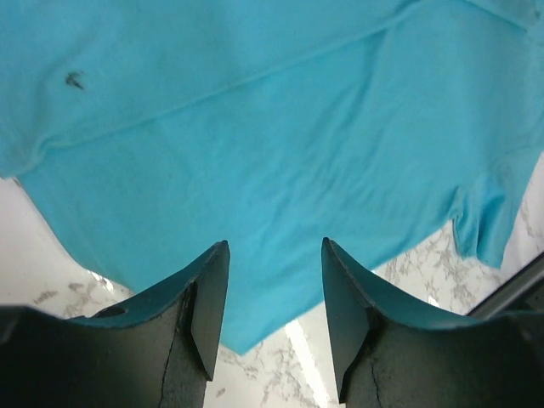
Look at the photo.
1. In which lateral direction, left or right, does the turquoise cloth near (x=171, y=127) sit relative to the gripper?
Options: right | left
left
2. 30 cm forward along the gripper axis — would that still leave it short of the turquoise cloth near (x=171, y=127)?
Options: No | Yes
No
